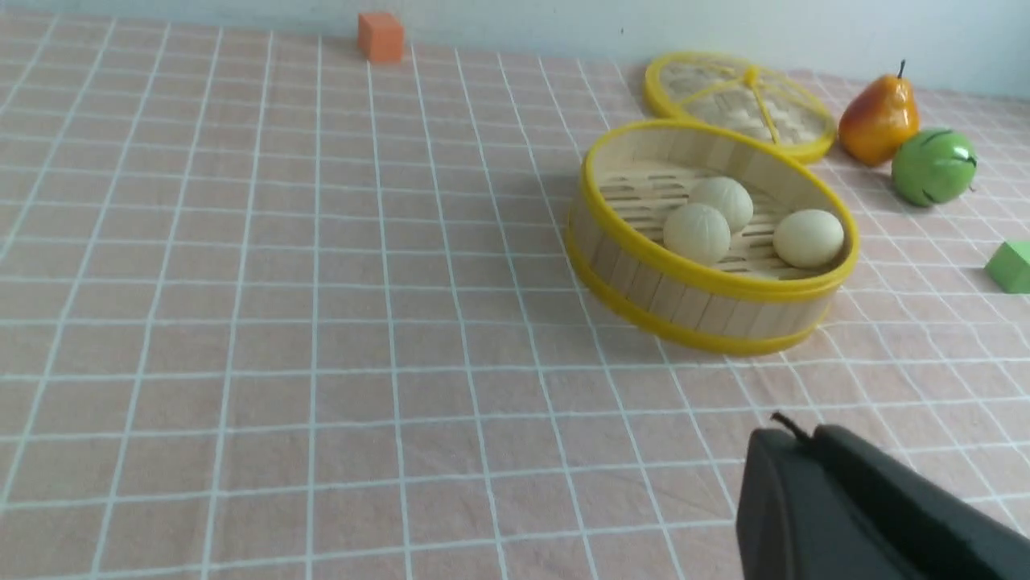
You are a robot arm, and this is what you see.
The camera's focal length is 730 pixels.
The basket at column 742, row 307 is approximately 7.7 in in width.
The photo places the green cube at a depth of 26.8 in.
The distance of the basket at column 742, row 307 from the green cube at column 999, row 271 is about 13.7 in.
